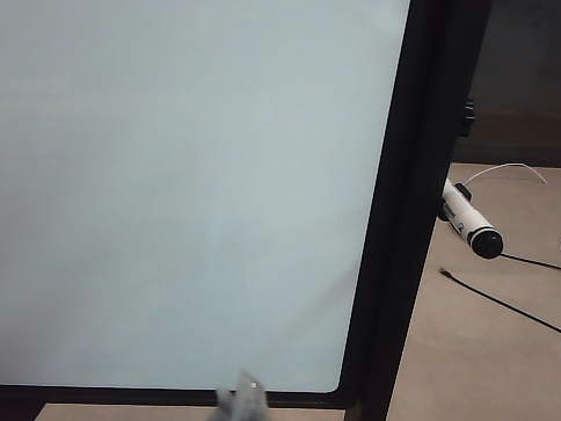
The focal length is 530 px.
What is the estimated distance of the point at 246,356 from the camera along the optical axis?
0.366 m

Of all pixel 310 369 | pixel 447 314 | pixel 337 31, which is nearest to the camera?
pixel 337 31

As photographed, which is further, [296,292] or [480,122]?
[480,122]

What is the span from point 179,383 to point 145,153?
173 millimetres

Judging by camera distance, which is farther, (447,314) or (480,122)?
(480,122)

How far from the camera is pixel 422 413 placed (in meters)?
1.225

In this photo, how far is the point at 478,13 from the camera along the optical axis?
0.821ft

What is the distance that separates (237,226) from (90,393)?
167 mm

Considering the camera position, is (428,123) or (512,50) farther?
(512,50)

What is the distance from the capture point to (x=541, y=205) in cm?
231.0

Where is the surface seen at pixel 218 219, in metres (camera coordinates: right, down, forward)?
(-0.037, 0.006, 0.316)

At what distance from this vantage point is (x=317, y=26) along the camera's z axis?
26.6 centimetres

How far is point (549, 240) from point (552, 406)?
91.9 cm

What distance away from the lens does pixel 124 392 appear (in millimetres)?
374

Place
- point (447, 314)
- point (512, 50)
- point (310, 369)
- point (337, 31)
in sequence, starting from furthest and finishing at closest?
1. point (512, 50)
2. point (447, 314)
3. point (310, 369)
4. point (337, 31)

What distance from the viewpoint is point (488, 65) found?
8.050ft

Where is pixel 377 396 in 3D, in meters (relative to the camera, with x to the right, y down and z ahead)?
(0.069, 0.132, 0.376)

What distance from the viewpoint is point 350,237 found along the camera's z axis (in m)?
0.326

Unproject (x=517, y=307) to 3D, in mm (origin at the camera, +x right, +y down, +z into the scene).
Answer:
(727, 299, 1623)

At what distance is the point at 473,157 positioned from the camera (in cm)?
268.1

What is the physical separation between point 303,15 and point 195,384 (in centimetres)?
25.8

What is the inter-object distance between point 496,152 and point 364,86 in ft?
8.598

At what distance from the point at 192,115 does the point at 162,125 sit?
0.018 meters
